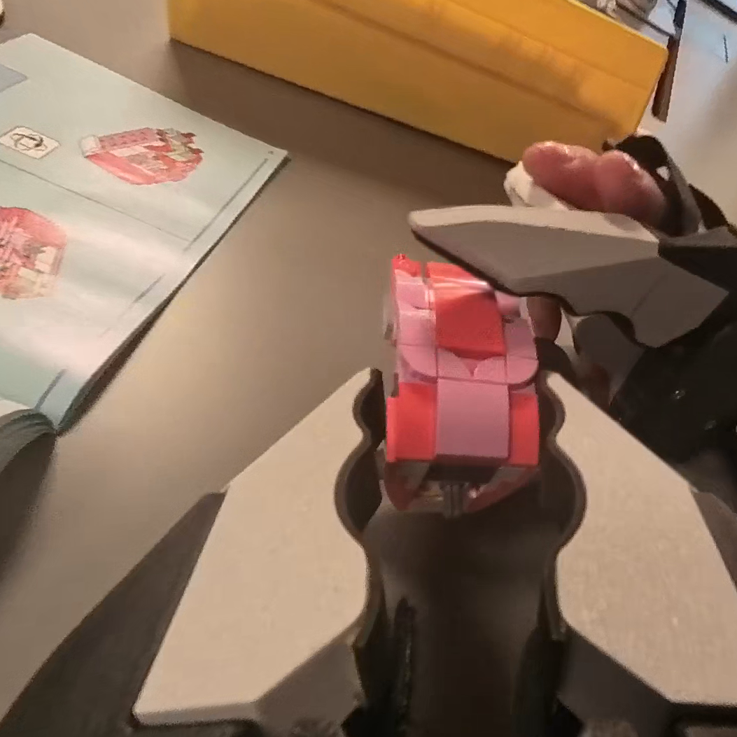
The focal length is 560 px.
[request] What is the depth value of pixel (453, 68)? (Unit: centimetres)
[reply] 36 cm
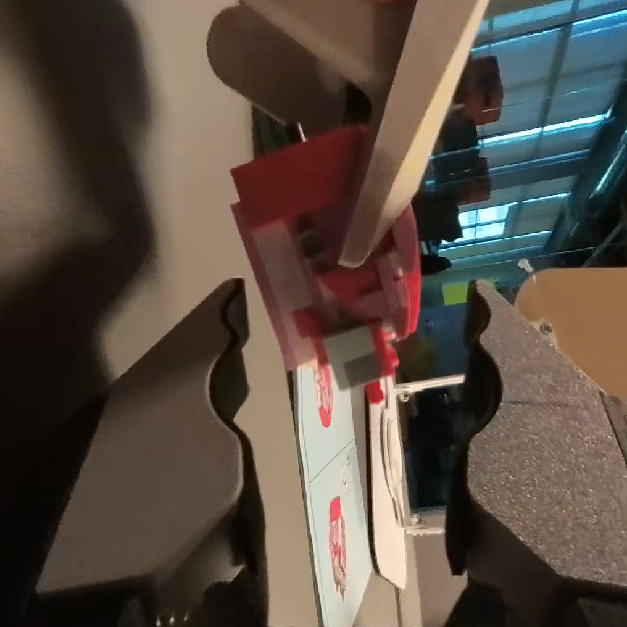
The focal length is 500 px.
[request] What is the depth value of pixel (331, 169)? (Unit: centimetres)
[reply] 13 cm
